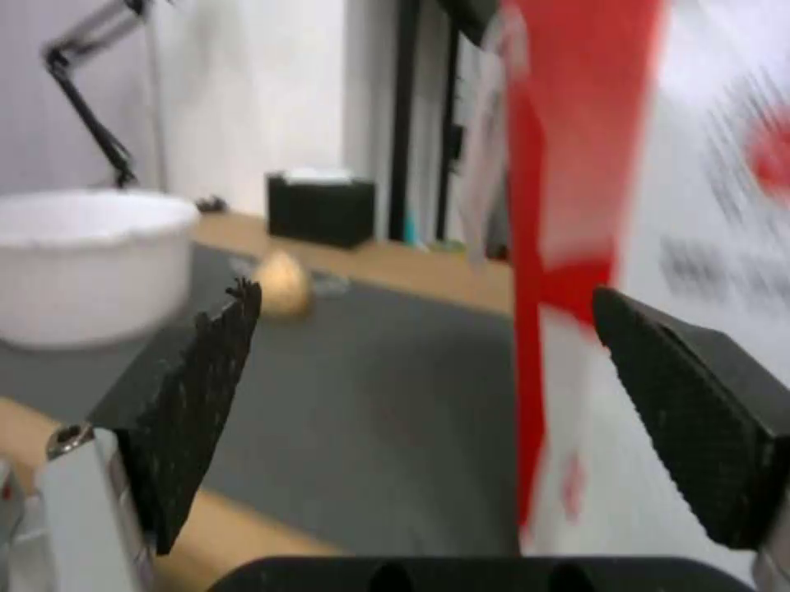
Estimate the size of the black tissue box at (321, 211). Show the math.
True size ≈ 22.1 cm
Edge pixels: (268, 207), (373, 215)
Size in pixels = √((373 − 268)² + (215 − 207)²) = 105 px
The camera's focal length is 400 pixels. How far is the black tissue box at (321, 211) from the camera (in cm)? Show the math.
Distance = focal length × true size / size in pixels = 400 × 22.1 / 105 = 84.2 cm
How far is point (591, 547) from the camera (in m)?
0.195
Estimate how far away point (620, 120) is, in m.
0.168
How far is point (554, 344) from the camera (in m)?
0.197
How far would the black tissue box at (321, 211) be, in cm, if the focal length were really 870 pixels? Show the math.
Distance = focal length × true size / size in pixels = 870 × 22.1 / 105 = 183.1 cm
